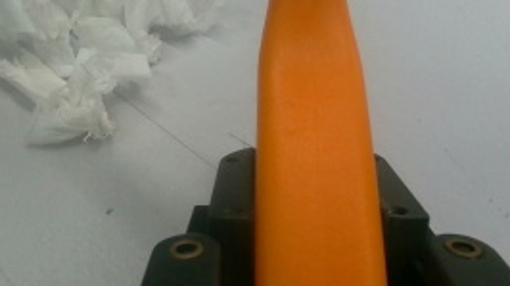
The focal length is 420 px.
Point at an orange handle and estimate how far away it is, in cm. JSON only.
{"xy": [321, 271], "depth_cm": 7.1}
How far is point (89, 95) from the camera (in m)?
0.20
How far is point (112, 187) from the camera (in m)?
0.19
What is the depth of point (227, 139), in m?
0.21
